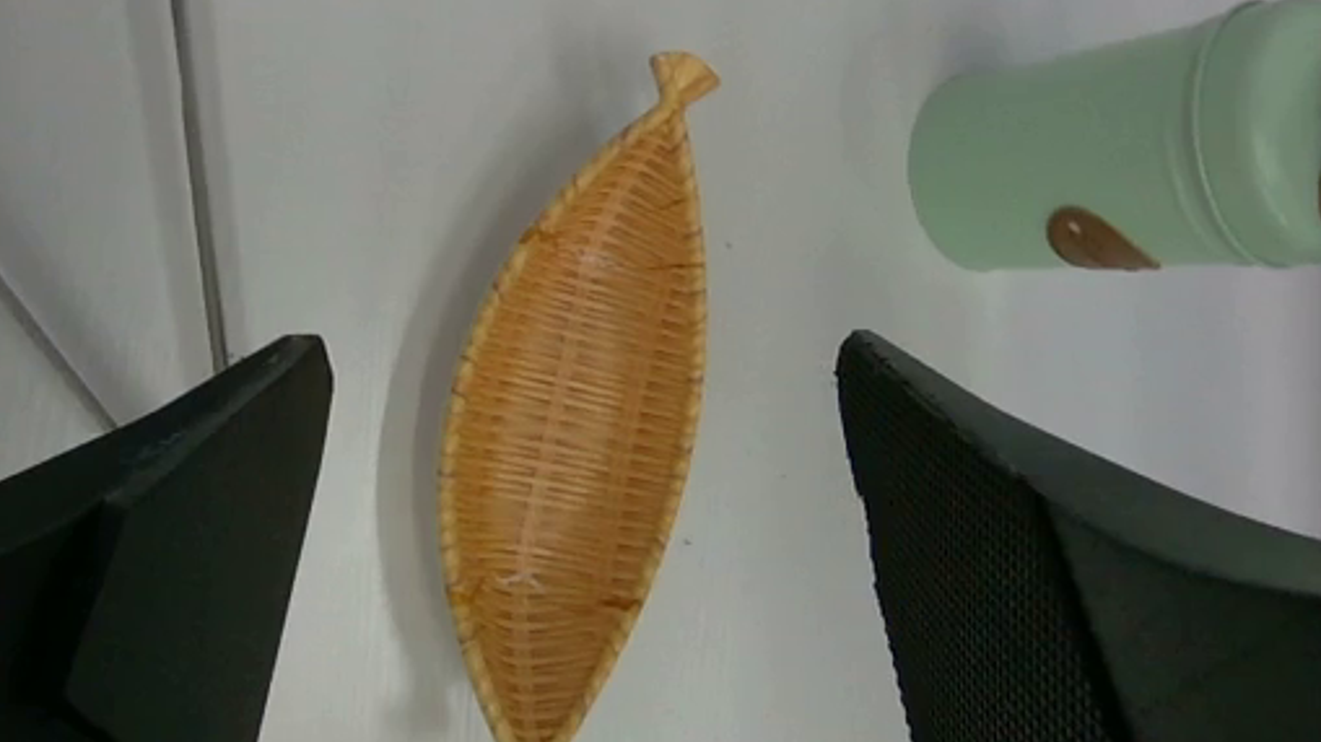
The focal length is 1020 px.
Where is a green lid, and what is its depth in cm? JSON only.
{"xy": [1278, 120], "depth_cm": 38.1}
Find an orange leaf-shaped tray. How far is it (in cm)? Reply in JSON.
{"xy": [582, 369], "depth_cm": 41.7}
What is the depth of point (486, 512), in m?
0.389
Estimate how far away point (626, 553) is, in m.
0.400
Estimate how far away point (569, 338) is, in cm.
41.6
